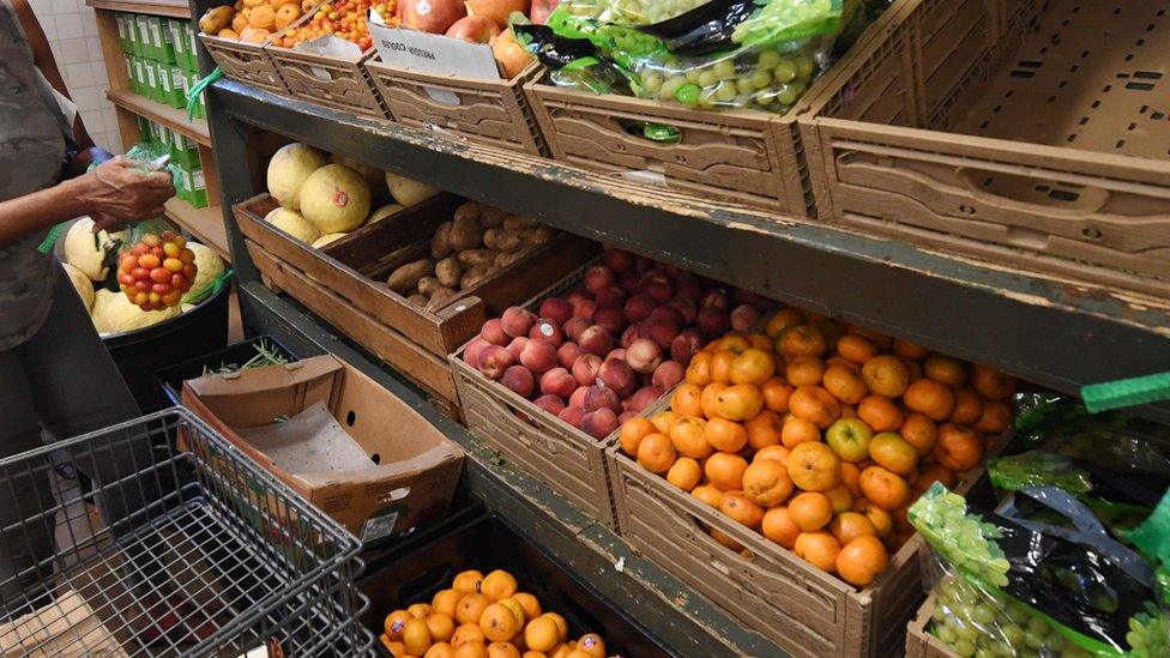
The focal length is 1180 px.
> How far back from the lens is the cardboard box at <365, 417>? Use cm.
Close to 205.2 centimeters.
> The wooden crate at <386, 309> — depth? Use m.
1.931 meters, roughly.
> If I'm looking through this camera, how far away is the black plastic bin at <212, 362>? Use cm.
The depth is 238.3 centimeters.
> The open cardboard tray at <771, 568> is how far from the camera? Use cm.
134.6 centimeters, roughly.
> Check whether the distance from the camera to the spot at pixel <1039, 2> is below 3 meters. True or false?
true
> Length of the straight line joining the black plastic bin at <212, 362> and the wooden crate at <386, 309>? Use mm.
It comes to 631 millimeters.
